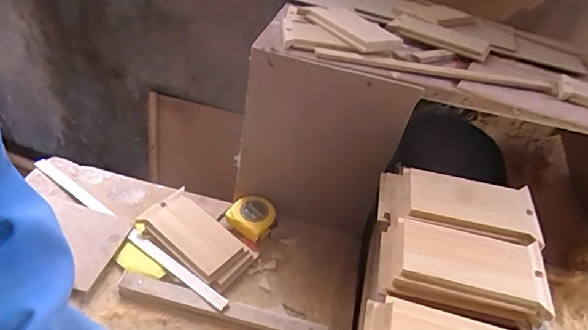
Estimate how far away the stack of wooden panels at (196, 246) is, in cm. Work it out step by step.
Edges: (154, 203), (238, 278)
Physical span: about 13.4 cm
Apparent span = sqrt((238 - 154)^2 + (278 - 203)^2) = 113 px
Focal length: about 470 px
Depth = focal length * physical span / apparent span = 470 * 13.4 / 113 = 55.7 cm
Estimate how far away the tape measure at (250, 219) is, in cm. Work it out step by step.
Edges: (233, 203), (269, 230)
Physical span: about 5.7 cm
Apparent span = sqrt((269 - 233)^2 + (230 - 203)^2) = 45 px
Depth = focal length * physical span / apparent span = 470 * 5.7 / 45 = 59.5 cm
